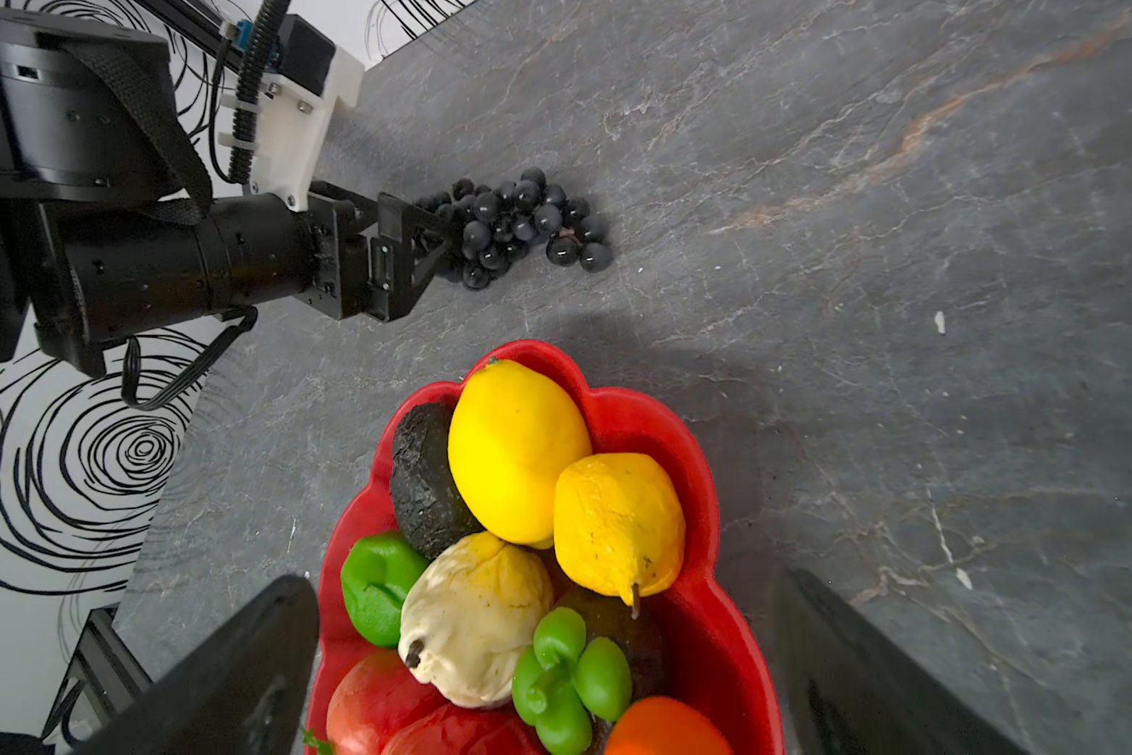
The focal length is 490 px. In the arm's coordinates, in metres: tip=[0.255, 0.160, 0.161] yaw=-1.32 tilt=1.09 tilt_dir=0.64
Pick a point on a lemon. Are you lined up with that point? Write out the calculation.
Lemon: pixel (520, 433)
Where the gripper would land if it went straight down: (719, 599)
Offset right in the image ≈ -0.073 m
Offset up in the image ≈ 0.061 m
Image right, in the arm's axes = (cos(yaw), sin(yaw)) = (cos(-1.32), sin(-1.32)) = (0.248, -0.969)
Image up, in the arm's axes = (-sin(yaw), cos(yaw)) = (0.969, 0.248)
Move = offset right × image right + offset up × image up = -0.073 × (0.248, -0.969) + 0.061 × (0.969, 0.248) = (0.041, 0.086) m
New position = tip + move = (0.255, 0.160) + (0.041, 0.086) = (0.296, 0.246) m
Length of the move = √(0.041² + 0.086²) = 0.095 m
Lined up (within 0.02 m)? 0.095 ≥ 0.02, so no
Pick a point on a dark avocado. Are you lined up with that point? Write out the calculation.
Dark avocado: pixel (438, 521)
Where the gripper would land if it went straight down: (719, 599)
Offset right in the image ≈ -0.139 m
Offset up in the image ≈ 0.033 m
Image right, in the arm's axes = (cos(yaw), sin(yaw)) = (cos(-1.32), sin(-1.32)) = (0.248, -0.969)
Image up, in the arm's axes = (-sin(yaw), cos(yaw)) = (0.969, 0.248)
Move = offset right × image right + offset up × image up = -0.139 × (0.248, -0.969) + 0.033 × (0.969, 0.248) = (-0.002, 0.143) m
New position = tip + move = (0.255, 0.160) + (-0.002, 0.143) = (0.253, 0.303) m
Length of the move = √((-0.002)² + 0.143²) = 0.143 m
Lined up (within 0.02 m)? 0.143 ≥ 0.02, so no
